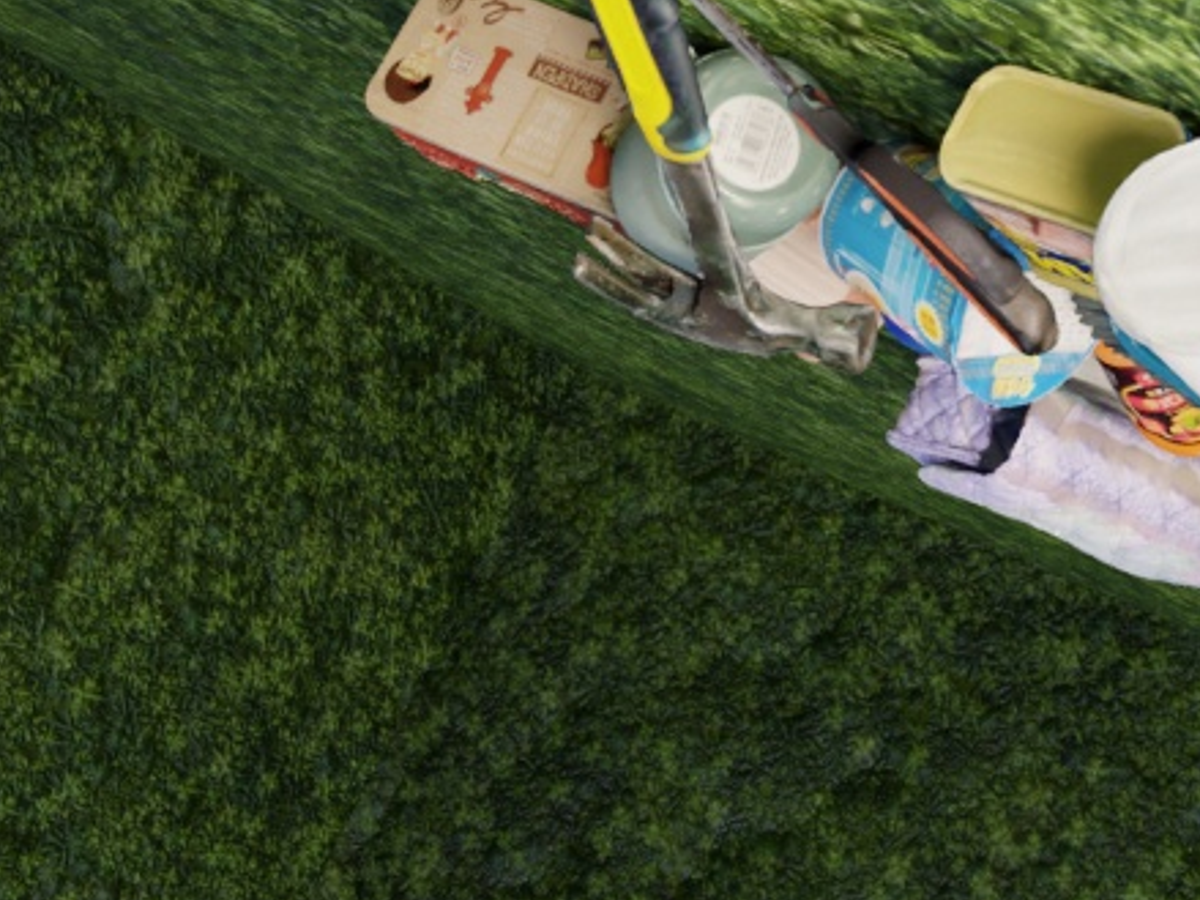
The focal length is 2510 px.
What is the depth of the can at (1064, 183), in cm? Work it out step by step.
Endpoints: (938, 170), (1185, 131)
Actual size ≈ 9.2 cm
Size in the image = √((1185 - 938)² + (170 - 131)²) = 250 px
Depth = focal length · actual size / size in the image = 2510 · 9.2 / 250 = 92.4 cm
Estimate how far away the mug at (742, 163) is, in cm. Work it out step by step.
Endpoints: (623, 232), (784, 99)
Actual size ≈ 9.2 cm
Size in the image = √((784 - 623)² + (232 - 99)²) = 209 px
Depth = focal length · actual size / size in the image = 2510 · 9.2 / 209 = 110.5 cm
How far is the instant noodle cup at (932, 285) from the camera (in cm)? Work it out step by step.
Endpoints: (836, 183), (1066, 385)
Actual size ≈ 13.2 cm
Size in the image = √((1066 - 836)² + (385 - 183)²) = 306 px
Depth = focal length · actual size / size in the image = 2510 · 13.2 / 306 = 108.3 cm
